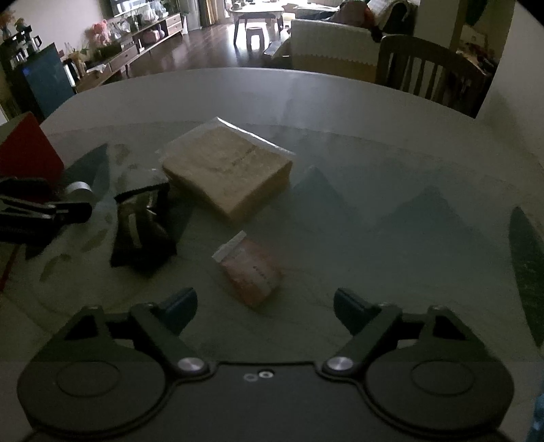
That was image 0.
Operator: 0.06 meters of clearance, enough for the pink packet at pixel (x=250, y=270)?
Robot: Yes.
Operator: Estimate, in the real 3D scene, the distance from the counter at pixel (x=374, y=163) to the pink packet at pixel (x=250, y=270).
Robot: Around 0.180 meters.
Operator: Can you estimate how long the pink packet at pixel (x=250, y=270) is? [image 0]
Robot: Around 0.044 meters.
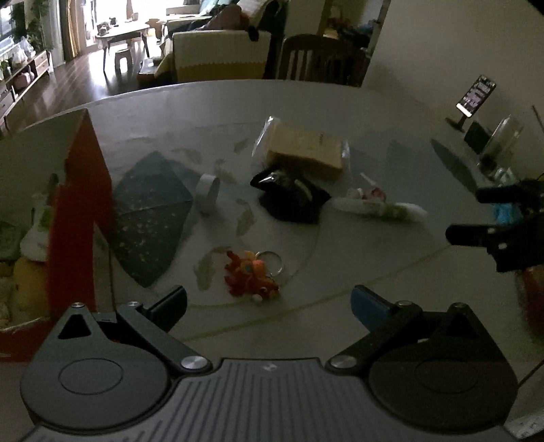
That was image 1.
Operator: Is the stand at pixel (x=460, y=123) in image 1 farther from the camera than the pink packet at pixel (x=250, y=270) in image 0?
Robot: Yes.
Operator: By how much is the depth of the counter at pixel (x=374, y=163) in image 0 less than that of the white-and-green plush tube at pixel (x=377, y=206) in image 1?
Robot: 0.041 meters.
